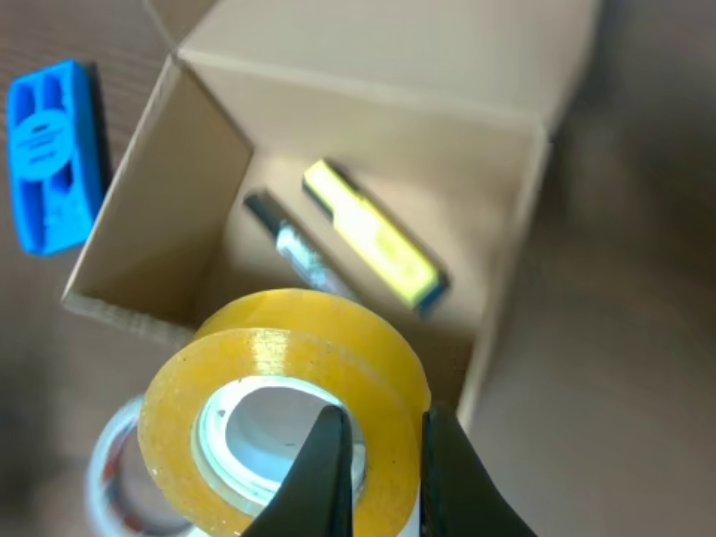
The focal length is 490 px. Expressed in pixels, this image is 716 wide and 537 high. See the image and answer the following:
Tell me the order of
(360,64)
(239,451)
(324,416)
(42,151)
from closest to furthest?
1. (324,416)
2. (239,451)
3. (360,64)
4. (42,151)

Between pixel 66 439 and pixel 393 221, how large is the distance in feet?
0.826

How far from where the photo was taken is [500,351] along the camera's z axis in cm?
27.9

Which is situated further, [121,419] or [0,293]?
[0,293]

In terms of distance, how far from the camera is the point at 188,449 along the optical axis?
0.332 feet

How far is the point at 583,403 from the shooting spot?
263mm

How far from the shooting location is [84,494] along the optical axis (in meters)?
0.307

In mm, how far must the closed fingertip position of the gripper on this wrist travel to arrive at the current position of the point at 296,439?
23

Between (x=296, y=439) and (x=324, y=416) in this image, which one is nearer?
(x=324, y=416)

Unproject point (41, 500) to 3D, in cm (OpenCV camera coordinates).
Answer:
(-19.8, 14.5, 31.1)

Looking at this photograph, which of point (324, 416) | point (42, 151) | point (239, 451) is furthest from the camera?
point (42, 151)

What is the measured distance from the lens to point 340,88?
0.231 meters

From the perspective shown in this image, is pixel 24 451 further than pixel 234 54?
Yes

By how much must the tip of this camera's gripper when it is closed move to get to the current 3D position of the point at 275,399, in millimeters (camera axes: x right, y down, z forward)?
(-22, -6, 11)

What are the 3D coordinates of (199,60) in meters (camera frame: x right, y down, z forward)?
(-0.081, -0.106, 0.249)

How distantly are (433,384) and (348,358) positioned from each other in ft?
0.660

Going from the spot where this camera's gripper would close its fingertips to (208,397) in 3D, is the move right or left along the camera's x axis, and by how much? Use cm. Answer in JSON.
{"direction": "left", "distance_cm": 3.4}

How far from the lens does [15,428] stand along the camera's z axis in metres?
0.326

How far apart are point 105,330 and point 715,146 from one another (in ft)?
1.334

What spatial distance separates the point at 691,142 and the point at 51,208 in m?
0.431

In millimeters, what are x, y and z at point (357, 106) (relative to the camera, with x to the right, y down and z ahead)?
(0, -80, 240)

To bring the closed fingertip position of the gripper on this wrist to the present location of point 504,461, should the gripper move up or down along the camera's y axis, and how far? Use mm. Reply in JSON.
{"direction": "down", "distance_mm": 73}

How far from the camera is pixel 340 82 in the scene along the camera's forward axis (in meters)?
0.230

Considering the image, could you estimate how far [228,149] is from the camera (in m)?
0.310

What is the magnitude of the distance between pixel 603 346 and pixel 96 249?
0.890 feet

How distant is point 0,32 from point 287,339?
484mm

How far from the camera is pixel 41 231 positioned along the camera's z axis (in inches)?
13.72
